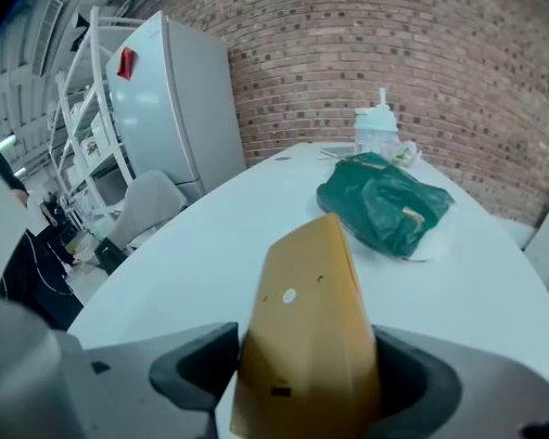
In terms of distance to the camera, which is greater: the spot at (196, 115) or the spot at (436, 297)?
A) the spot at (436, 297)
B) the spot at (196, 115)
B
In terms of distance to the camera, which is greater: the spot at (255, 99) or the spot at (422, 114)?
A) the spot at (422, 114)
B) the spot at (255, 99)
B
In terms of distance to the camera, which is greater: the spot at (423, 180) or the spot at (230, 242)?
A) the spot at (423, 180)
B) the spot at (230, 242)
A
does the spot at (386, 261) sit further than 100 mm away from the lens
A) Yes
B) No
A
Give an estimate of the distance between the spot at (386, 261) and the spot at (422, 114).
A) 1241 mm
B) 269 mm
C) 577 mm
A
